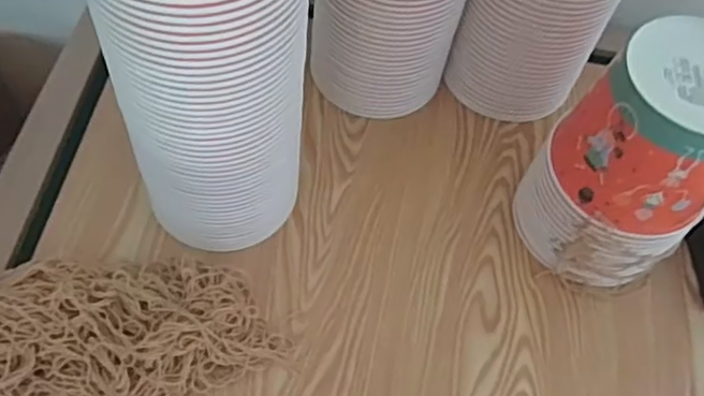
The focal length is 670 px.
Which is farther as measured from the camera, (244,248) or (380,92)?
(380,92)

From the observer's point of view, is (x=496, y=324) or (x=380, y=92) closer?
(x=496, y=324)

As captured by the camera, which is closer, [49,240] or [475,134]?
[49,240]

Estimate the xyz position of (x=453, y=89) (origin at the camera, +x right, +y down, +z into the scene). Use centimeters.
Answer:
(12.4, -13.3, 84.6)

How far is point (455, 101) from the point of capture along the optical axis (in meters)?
0.851

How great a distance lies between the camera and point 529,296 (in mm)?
709

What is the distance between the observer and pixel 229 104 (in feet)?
1.705

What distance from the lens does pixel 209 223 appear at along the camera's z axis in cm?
65.8

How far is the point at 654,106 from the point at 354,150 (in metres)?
0.341

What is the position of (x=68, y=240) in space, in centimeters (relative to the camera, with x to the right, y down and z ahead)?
(-29.8, 4.5, 68.3)

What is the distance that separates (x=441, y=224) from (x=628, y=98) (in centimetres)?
25.2

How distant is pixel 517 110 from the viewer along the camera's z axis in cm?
83.3

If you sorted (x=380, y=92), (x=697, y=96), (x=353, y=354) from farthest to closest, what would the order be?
(x=380, y=92) → (x=353, y=354) → (x=697, y=96)

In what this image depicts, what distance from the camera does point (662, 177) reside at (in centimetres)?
57.4

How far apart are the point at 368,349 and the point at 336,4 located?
0.363 m

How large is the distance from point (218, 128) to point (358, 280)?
245 millimetres

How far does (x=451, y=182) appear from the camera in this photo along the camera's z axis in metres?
0.783

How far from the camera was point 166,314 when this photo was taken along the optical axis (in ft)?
2.035

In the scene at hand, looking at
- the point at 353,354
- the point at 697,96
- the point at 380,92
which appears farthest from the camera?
the point at 380,92

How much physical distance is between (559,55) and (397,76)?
0.182 metres

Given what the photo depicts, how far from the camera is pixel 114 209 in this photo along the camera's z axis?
71.2cm

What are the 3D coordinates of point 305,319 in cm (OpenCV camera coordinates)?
(-4.8, 12.4, 67.3)

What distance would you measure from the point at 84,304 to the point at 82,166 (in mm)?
210
